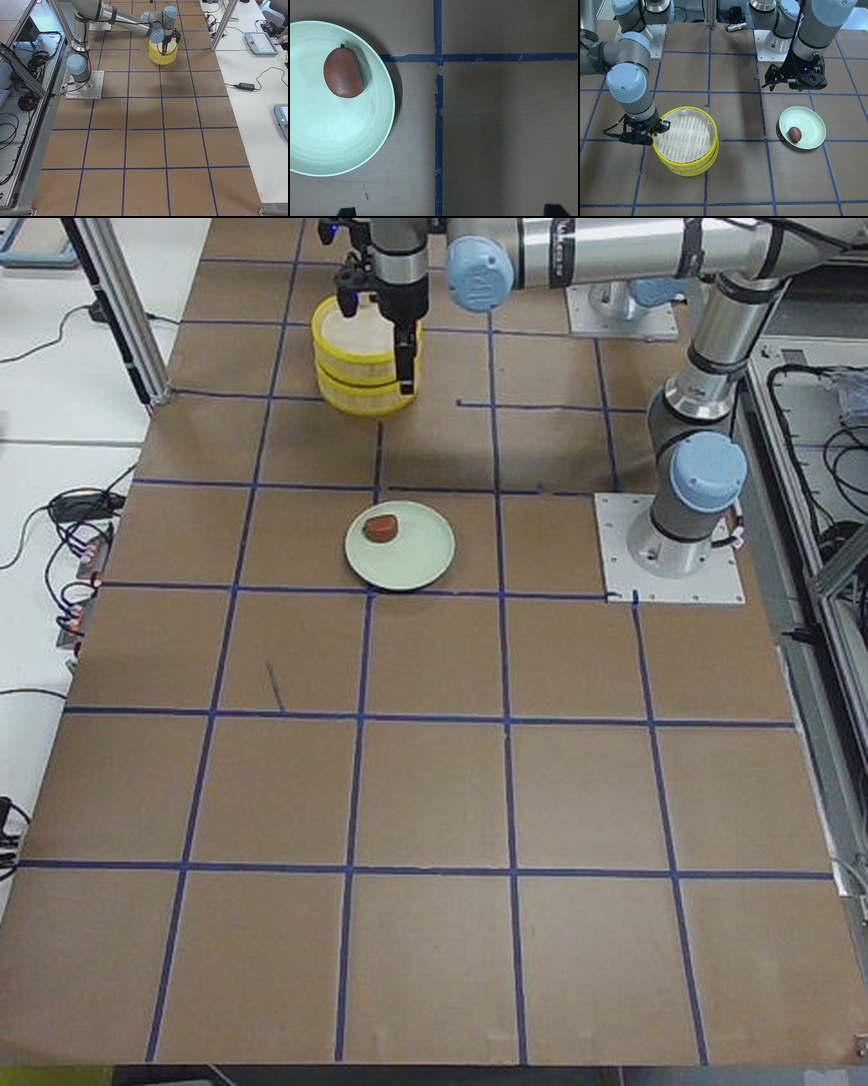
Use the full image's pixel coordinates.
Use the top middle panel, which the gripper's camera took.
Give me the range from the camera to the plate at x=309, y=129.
Approximately 41.7 cm.
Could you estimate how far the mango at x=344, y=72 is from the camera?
Approximately 36.2 cm.
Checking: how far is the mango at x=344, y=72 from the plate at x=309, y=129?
Approximately 11.1 cm.
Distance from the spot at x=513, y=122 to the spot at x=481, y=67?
Approximately 8.8 cm.
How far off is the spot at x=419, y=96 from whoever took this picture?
Approximately 41.5 cm.
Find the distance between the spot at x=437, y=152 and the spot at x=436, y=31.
Approximately 16.4 cm.
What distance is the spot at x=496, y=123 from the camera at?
Approximately 42.4 cm.
